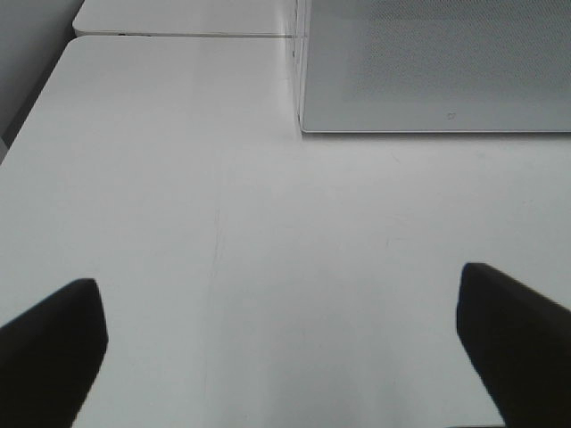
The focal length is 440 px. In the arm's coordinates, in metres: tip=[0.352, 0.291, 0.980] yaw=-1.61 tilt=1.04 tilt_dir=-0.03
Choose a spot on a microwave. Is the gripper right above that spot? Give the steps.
Microwave: at (384, 66)
Spot straight below the gripper: below the image
Gap right in the image ≈ 0.109 m
Gap up in the image ≈ 0.350 m
Image right, in the arm's axes = (cos(yaw), sin(yaw)) = (cos(-1.61), sin(-1.61)) = (-0.039, -0.999)
Image up, in the arm's axes = (-sin(yaw), cos(yaw)) = (0.999, -0.039)
Move = gap right · image right + gap up · image up = 0.109 · (-0.039, -0.999) + 0.350 · (0.999, -0.039) = (0.345, -0.123) m
New position = tip + move = (0.352, 0.291) + (0.345, -0.123) = (0.697, 0.168) m
Length of the move = √(0.345² + (-0.123)²) = 0.366 m
Lined up (within 0.02 m)? 0.366 ≥ 0.02, so no
